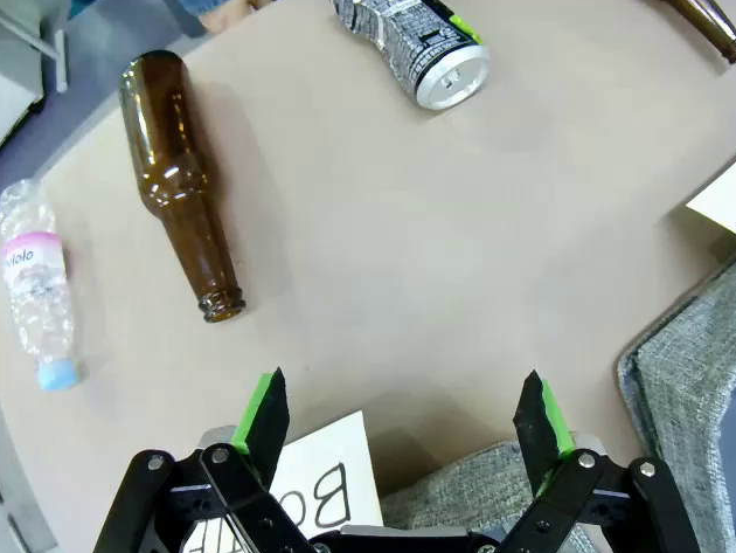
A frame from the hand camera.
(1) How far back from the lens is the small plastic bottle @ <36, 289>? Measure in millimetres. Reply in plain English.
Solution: The range from the camera to the small plastic bottle @ <36, 289> is 259 mm.
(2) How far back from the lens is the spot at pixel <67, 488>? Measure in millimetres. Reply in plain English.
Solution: The range from the camera to the spot at pixel <67, 488> is 268 mm.
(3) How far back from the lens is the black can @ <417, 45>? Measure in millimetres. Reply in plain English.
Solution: The range from the camera to the black can @ <417, 45> is 207 mm.
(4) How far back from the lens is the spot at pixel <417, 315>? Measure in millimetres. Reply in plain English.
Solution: The range from the camera to the spot at pixel <417, 315> is 240 mm.
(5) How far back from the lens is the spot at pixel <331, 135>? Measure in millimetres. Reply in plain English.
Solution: The range from the camera to the spot at pixel <331, 135> is 259 mm.
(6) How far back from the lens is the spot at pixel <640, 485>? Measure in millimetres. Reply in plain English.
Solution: The range from the camera to the spot at pixel <640, 485> is 78 mm.
